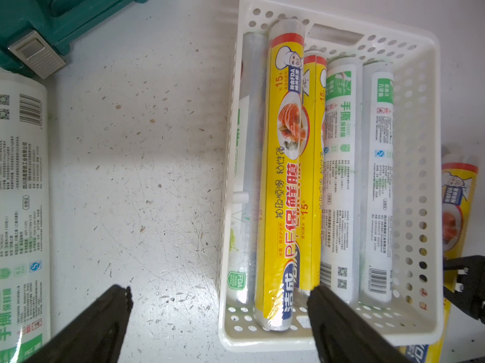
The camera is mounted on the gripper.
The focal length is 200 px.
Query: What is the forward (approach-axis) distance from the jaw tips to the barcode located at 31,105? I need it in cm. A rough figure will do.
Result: 16 cm
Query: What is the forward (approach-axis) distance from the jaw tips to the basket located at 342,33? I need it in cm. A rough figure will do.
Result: 24 cm
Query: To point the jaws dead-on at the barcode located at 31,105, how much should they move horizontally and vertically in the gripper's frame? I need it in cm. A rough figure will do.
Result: Left 20 cm, up 6 cm
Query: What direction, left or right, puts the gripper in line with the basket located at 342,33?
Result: Right
